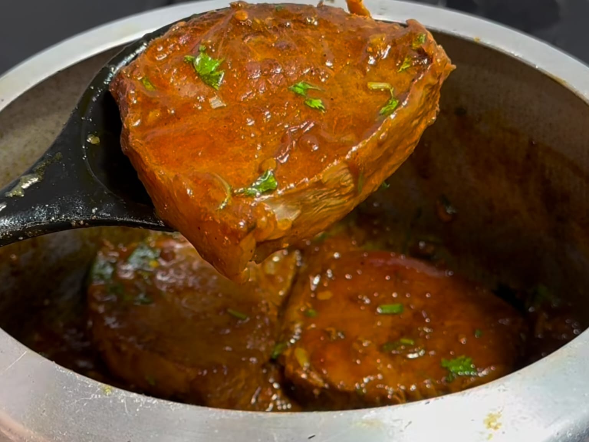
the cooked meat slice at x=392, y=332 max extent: 9.1 cm
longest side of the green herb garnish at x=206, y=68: 1.3 cm
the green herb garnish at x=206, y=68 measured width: 0.9 cm
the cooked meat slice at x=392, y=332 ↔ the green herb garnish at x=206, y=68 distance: 13.6 cm
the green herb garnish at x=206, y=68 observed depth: 32.1 cm
